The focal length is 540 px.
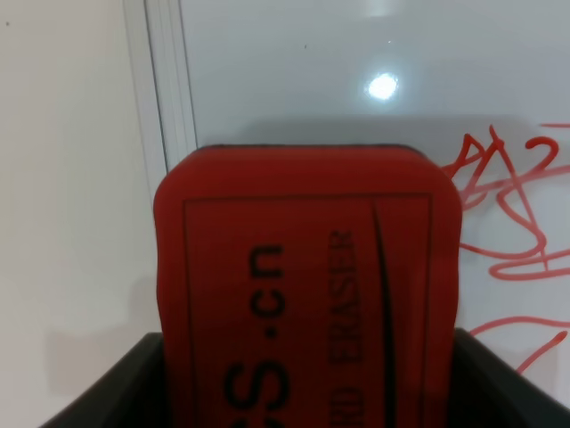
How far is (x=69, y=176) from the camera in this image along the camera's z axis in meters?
0.141

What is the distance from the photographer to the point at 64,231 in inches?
5.70

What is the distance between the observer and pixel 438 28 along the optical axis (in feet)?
0.414

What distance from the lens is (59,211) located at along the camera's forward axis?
0.144 meters
